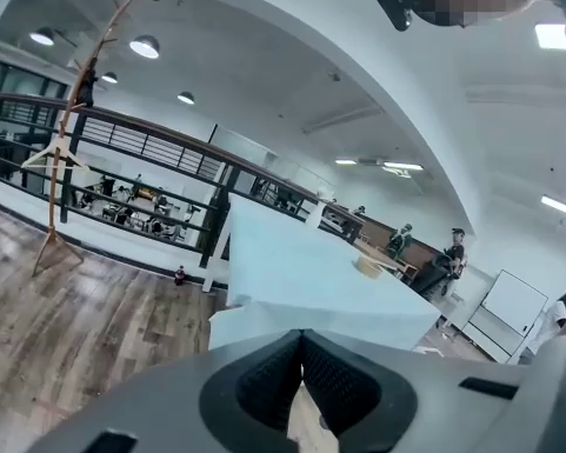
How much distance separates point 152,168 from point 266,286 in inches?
274.07

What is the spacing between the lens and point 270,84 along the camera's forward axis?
13.858 feet

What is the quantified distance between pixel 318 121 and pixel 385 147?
2255 mm

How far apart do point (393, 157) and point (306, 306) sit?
5704 millimetres

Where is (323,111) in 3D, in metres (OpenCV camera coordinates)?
(1.072, -3.306, 4.598)

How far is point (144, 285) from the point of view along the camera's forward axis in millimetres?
1011

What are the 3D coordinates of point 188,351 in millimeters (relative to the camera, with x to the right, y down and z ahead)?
(-506, 634, 751)

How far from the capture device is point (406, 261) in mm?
4295

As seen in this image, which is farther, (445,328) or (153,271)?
(445,328)

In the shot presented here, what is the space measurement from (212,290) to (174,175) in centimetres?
581.5

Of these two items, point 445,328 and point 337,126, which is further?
point 337,126

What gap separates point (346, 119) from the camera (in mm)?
4185

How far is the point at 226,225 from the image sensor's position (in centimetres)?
119.5

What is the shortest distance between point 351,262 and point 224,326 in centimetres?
69.4

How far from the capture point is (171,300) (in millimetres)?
1014

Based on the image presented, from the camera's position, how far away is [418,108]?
139.7 cm

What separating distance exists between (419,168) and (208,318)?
188.34 inches

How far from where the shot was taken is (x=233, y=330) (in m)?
0.267

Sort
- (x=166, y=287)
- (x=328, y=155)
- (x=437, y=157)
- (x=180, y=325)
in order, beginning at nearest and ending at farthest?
(x=180, y=325)
(x=166, y=287)
(x=437, y=157)
(x=328, y=155)

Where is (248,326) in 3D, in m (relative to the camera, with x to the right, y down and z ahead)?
(-0.060, 0.166, 0.270)

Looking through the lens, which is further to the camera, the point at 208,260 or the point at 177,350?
the point at 208,260

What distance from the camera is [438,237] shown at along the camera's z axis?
374.9 centimetres

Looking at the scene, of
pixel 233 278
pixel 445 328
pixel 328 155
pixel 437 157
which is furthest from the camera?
pixel 328 155
